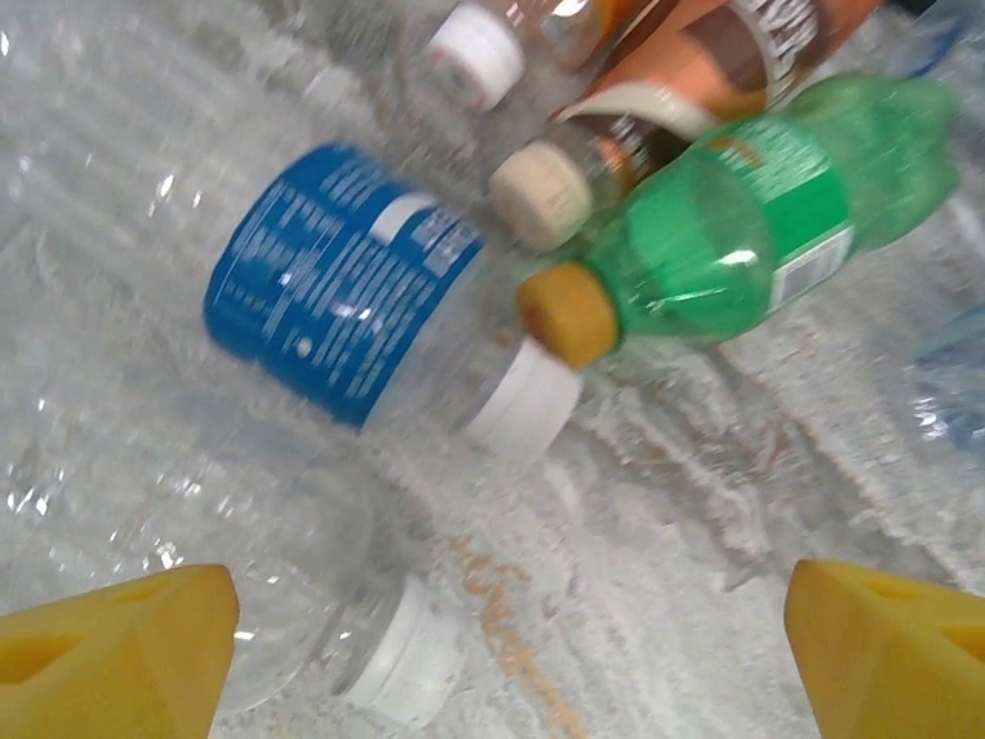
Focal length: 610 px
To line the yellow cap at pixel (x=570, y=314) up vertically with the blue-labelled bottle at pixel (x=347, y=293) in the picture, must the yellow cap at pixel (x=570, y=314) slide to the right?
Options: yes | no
no
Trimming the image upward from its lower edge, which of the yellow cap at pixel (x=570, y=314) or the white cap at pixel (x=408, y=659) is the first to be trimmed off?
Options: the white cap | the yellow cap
the white cap
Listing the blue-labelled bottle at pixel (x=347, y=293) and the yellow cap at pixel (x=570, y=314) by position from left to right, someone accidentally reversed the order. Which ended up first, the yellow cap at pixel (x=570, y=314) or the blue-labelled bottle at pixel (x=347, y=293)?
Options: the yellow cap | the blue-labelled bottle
the yellow cap
